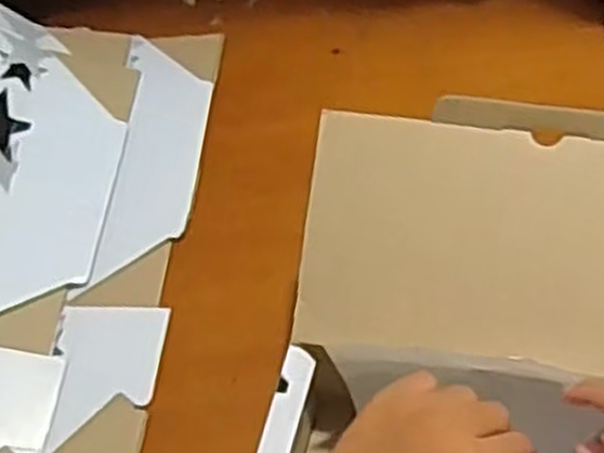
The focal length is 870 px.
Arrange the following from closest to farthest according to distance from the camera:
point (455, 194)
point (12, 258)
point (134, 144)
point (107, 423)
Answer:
point (455, 194), point (107, 423), point (12, 258), point (134, 144)

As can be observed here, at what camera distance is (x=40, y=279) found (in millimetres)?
705

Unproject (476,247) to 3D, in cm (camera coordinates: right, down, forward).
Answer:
(10.8, 1.3, 52.7)

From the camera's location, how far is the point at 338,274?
1.788ft

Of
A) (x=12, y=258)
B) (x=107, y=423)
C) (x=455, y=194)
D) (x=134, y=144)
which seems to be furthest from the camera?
(x=134, y=144)

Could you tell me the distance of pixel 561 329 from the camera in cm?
51.1

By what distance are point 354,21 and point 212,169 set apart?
196 mm

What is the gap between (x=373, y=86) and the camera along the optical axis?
77.4cm

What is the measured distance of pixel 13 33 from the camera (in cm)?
79.9

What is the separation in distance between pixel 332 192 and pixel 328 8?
0.342 metres

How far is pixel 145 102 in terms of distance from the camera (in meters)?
0.800

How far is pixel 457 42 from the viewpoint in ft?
2.559

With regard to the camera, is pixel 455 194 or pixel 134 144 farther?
pixel 134 144

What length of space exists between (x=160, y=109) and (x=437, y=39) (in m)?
0.250

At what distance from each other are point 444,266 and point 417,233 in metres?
0.026

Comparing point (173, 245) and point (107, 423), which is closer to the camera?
point (107, 423)

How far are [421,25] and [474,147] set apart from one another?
12.16 inches

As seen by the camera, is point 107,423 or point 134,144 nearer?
point 107,423

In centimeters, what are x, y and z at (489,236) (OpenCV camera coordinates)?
(11.5, 0.6, 52.4)

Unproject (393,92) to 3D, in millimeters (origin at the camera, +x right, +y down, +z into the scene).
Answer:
(81, -115, 764)

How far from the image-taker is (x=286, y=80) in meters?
0.787

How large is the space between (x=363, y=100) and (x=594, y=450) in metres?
0.435

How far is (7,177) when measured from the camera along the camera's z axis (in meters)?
0.741
